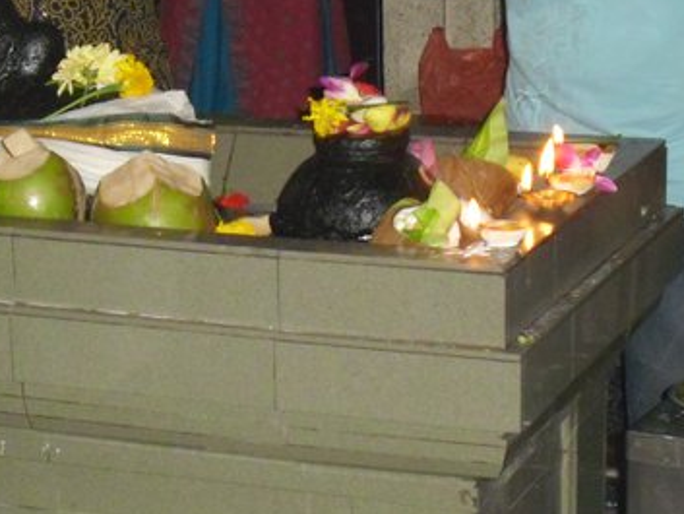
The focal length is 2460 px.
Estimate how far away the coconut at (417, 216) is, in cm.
257.7
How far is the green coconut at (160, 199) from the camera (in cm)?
272.3
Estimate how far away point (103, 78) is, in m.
2.956
